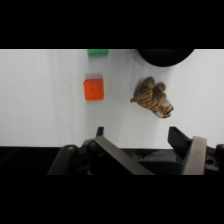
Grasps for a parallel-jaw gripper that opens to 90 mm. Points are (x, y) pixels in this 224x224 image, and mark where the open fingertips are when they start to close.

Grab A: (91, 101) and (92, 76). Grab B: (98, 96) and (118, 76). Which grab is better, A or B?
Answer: A

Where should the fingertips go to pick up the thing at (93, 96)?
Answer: [[82, 89], [106, 89]]

